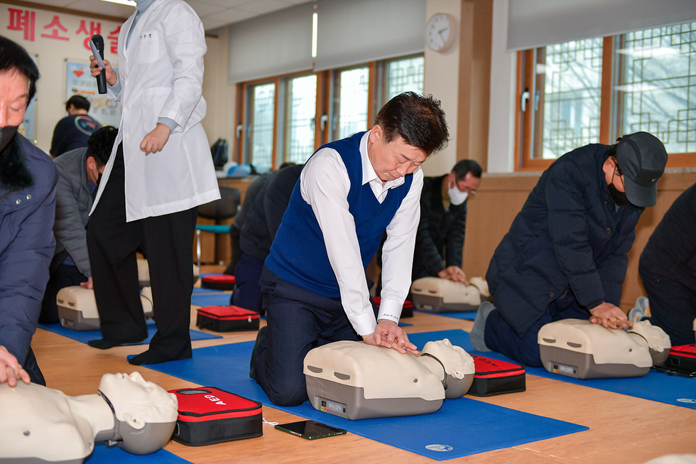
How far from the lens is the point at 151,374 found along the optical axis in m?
2.29

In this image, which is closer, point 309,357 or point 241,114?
point 309,357

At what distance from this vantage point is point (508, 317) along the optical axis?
2727mm

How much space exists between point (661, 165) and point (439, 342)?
40.9 inches

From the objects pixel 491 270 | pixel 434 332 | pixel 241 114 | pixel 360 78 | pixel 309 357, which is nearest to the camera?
pixel 309 357

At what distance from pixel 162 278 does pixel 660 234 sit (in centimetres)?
215

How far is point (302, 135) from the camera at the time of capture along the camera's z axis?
292 inches

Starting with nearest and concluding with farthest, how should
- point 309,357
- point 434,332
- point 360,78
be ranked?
1. point 309,357
2. point 434,332
3. point 360,78

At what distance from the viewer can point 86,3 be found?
665 cm

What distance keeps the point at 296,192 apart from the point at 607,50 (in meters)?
3.44

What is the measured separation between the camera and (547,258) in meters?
2.67

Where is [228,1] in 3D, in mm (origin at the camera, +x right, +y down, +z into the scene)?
(-1213, -2339, 6820)

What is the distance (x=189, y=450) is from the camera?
1.58 meters

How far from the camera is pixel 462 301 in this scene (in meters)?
4.25

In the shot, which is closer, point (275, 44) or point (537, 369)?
point (537, 369)

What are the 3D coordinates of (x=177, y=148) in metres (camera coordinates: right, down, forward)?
(-0.61, -0.30, 2.41)

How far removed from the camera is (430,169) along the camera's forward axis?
561cm

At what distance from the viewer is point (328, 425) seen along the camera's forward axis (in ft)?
5.82

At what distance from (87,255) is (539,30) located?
11.6 ft

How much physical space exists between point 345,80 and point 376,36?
2.65 ft

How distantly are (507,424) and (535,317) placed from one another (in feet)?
2.87

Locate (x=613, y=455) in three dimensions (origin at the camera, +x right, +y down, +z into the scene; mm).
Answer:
(642, 538, 1625)

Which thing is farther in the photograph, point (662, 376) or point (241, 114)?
point (241, 114)
